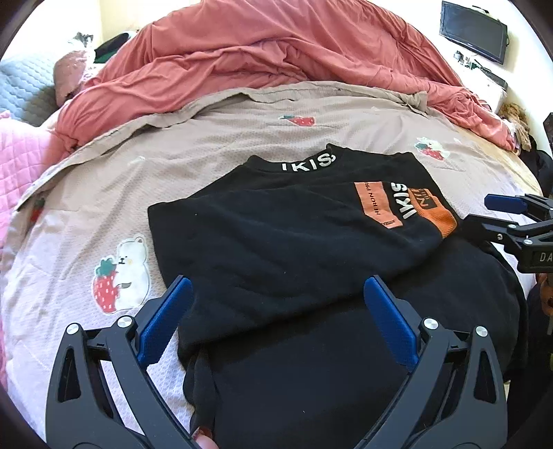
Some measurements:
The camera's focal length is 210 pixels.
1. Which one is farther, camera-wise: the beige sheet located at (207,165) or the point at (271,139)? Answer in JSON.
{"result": "point at (271,139)"}
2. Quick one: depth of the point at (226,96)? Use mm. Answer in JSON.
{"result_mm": 399}
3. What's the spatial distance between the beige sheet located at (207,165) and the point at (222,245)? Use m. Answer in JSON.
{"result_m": 0.16}
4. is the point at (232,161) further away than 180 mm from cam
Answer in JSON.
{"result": true}
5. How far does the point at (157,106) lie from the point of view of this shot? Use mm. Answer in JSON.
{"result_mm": 365}
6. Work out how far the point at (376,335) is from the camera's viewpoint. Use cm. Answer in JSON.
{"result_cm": 14}
